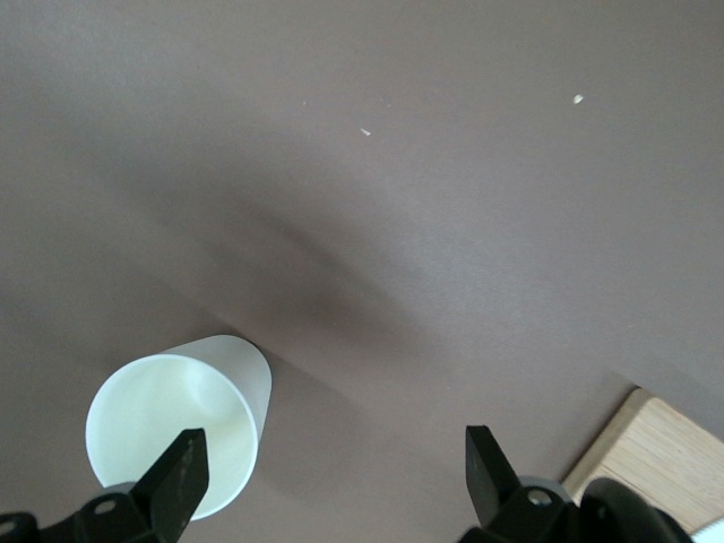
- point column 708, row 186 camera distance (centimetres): 25.9
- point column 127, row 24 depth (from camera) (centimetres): 24.9
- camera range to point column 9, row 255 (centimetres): 25.9
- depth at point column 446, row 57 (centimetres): 25.2
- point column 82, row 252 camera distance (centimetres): 25.9
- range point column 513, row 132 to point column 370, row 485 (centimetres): 23.1
